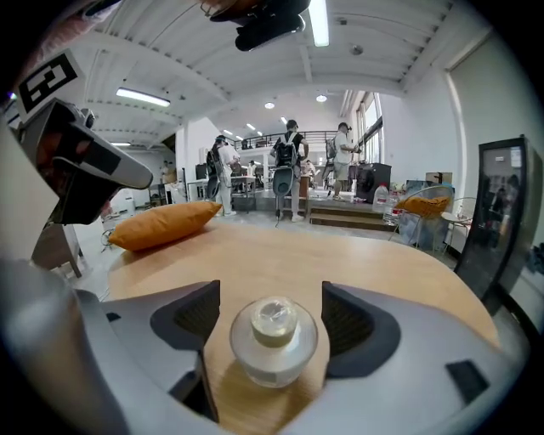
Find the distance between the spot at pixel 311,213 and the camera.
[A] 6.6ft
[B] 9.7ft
A
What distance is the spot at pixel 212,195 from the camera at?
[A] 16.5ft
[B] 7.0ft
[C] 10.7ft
B
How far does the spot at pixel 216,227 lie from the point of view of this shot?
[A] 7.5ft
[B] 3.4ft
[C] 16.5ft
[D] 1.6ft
D
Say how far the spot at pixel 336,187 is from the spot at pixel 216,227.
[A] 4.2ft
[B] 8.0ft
B
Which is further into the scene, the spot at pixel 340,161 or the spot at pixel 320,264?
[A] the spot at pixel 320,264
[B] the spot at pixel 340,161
B
